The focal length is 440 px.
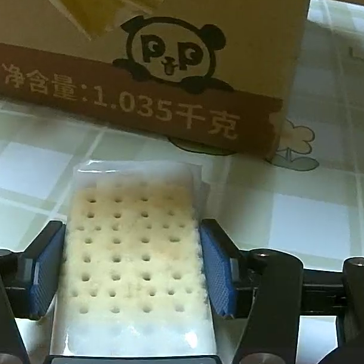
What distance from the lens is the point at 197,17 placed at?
17.6 cm

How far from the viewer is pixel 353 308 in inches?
3.10

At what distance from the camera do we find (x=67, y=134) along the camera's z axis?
0.729 ft

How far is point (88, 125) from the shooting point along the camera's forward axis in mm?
229

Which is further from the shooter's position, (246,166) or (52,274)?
(246,166)

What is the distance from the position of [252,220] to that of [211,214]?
18 mm

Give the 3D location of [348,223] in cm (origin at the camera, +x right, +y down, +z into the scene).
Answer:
(7.5, 2.0, 19.2)

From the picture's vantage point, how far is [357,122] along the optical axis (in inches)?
9.88

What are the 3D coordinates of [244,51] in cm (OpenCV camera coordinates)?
(2.7, -5.4, 18.1)

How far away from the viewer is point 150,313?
0.11 meters

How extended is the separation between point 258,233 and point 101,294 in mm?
92

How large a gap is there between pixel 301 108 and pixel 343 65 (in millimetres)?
75

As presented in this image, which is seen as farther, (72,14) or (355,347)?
(72,14)

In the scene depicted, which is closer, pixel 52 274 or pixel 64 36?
pixel 52 274

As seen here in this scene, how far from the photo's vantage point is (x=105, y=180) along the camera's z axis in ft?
0.47

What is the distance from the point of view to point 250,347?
6.8 centimetres

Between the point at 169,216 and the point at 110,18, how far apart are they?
0.07 m
